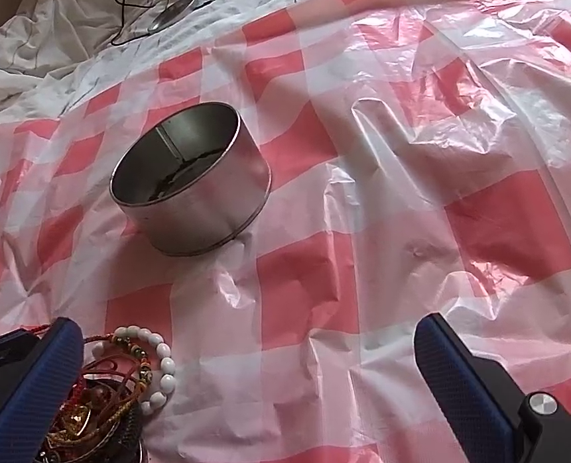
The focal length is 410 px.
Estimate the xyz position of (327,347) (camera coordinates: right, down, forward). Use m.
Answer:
(0.019, 0.050, 0.172)

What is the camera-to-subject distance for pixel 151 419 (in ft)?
0.62

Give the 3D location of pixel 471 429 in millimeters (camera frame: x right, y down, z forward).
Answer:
(43, 45, 78)

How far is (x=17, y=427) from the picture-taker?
65 mm

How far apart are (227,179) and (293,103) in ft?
0.31

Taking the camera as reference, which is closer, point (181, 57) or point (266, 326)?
point (266, 326)

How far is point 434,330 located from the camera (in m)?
0.10

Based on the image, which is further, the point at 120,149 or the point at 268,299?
the point at 120,149

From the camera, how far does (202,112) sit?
278 millimetres

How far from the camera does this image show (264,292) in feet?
0.69

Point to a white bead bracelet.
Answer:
(162,364)

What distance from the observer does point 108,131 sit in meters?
0.39

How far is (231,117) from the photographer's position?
260 millimetres

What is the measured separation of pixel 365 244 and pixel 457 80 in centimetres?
12.9

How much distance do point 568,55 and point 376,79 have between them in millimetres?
140

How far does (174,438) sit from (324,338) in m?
0.09

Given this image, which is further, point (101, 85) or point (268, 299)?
point (101, 85)

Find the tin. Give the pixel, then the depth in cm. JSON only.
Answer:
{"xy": [191, 192], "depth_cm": 22.0}

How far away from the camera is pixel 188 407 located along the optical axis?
183 mm
